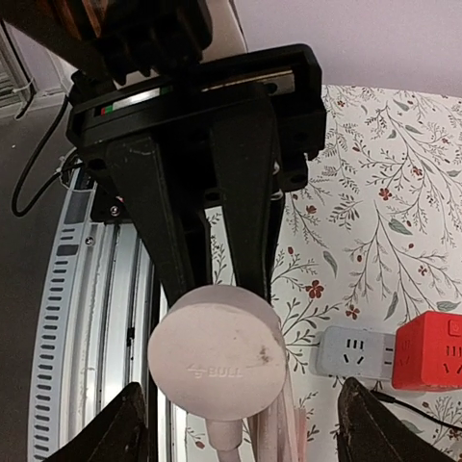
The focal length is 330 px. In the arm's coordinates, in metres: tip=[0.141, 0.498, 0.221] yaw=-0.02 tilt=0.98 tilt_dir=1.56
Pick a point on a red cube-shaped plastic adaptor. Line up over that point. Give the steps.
Red cube-shaped plastic adaptor: pixel (438, 348)
Where the gripper would land: (241, 398)
Offset right in the picture: about 0.152 m
Offset up in the picture: about 0.025 m
Picture right, in the arm's axes = (cos(yaw), sin(yaw)) = (cos(-0.02), sin(-0.02)) = (1.000, -0.020)
Picture up, in the arm's axes = (-sin(yaw), cos(yaw)) = (0.020, 1.000)
Move = offset right * picture right + offset up * picture up = 0.152 * (1.000, -0.020) + 0.025 * (0.020, 1.000) = (0.152, 0.022) m
Target = tip + move = (0.141, 0.498) + (0.152, 0.022) = (0.293, 0.520) m
Distance to move = sqrt(0.152^2 + 0.022^2) = 0.154 m
Lined up to begin with (within 0.02 m)? 0.154 >= 0.02, so no
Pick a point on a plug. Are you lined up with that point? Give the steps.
Plug: pixel (349, 351)
Where the gripper would land: (241, 398)
Offset right in the picture: about 0.096 m
Offset up in the picture: about 0.042 m
Picture right, in the arm's axes = (cos(yaw), sin(yaw)) = (cos(-0.02), sin(-0.02)) = (1.000, -0.020)
Picture up, in the arm's axes = (-sin(yaw), cos(yaw)) = (0.020, 1.000)
Move = offset right * picture right + offset up * picture up = 0.096 * (1.000, -0.020) + 0.042 * (0.020, 1.000) = (0.097, 0.040) m
Target = tip + move = (0.141, 0.498) + (0.097, 0.040) = (0.238, 0.538) m
Distance to move = sqrt(0.097^2 + 0.040^2) = 0.105 m
Lined up (within 0.02 m)? 0.105 >= 0.02, so no
